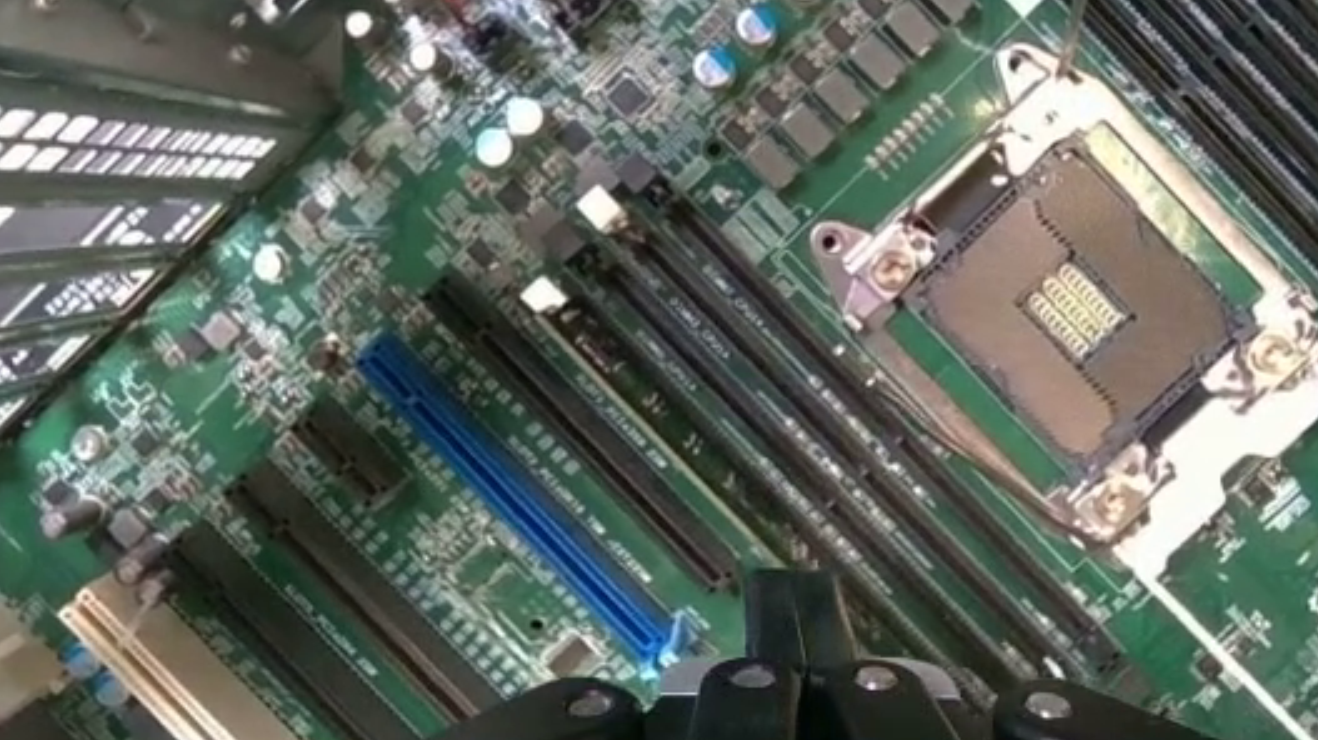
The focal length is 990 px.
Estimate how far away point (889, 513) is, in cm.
21.5
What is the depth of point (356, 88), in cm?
22.0
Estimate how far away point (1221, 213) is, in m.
0.215
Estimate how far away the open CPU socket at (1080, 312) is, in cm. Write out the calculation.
True size ~ 8.0 cm
Endpoints: (944, 440), (1211, 191)
Size in pixels = sqrt((1211 - 944)**2 + (440 - 191)**2) = 365 px
Distance from the camera = focal length * true size / size in pixels = 990 * 8.0 / 365 = 21.7 cm
